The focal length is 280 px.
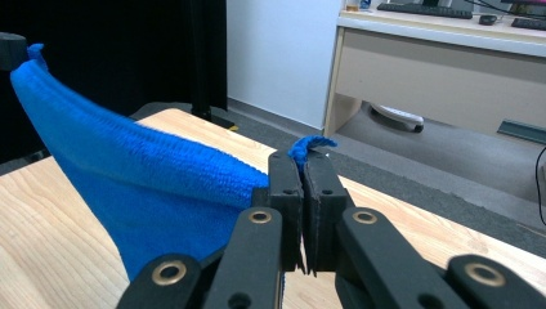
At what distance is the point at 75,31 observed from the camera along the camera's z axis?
3.639 ft

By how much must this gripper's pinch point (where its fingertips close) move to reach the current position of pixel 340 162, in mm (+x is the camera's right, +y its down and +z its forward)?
(371, 34, 1430)

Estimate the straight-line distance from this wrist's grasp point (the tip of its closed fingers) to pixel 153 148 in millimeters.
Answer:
59

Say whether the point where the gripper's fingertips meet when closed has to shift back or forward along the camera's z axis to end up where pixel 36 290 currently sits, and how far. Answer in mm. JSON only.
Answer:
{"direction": "forward", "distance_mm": 209}

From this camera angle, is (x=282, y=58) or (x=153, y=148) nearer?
(x=153, y=148)

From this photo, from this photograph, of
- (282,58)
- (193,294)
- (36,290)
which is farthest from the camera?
(282,58)

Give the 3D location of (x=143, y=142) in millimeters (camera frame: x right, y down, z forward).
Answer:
(-56, -6, 122)

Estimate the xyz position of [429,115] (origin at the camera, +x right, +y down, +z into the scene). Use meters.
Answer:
(0.753, -0.191, 1.327)

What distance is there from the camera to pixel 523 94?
108.6 cm

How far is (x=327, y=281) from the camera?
13.52 inches

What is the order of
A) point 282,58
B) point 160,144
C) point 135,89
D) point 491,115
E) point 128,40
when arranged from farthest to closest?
point 282,58
point 135,89
point 128,40
point 491,115
point 160,144

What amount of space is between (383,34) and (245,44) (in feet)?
2.760

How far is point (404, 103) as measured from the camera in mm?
1372

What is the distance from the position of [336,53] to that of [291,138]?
561 millimetres

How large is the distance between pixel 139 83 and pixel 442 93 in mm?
1496

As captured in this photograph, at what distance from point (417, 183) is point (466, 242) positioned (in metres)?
1.112

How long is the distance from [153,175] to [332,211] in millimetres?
74

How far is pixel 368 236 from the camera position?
0.204ft

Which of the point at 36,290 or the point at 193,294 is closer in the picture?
the point at 193,294

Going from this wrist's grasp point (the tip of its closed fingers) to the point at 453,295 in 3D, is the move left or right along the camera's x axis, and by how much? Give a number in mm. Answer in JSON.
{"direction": "right", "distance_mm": 21}

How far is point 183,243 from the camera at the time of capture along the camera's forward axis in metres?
0.130

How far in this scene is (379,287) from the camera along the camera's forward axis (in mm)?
50

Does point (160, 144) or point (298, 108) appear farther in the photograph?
point (298, 108)

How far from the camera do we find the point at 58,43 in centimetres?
107.3

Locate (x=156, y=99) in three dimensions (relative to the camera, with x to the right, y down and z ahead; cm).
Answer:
(-67.4, -32.4, 163.0)

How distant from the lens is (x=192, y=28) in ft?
5.110

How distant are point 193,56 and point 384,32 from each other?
1047 mm
